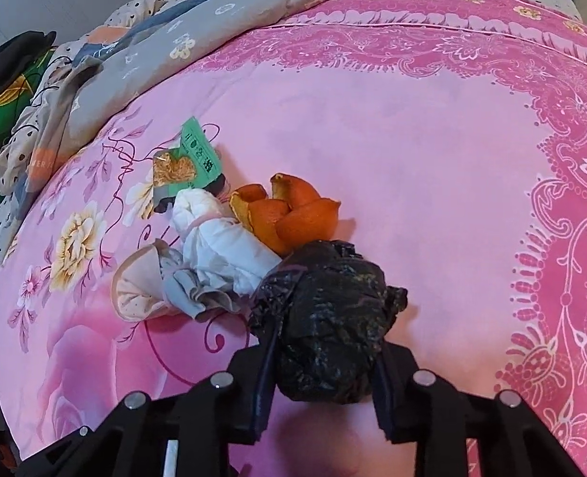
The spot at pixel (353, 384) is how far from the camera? 9.2 centimetres
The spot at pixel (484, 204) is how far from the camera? 14.2 centimetres
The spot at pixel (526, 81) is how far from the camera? 17.0 centimetres
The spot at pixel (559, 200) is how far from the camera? 12.2 centimetres
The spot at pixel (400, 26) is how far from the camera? 27.6 centimetres
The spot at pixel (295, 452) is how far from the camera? 11.5 centimetres
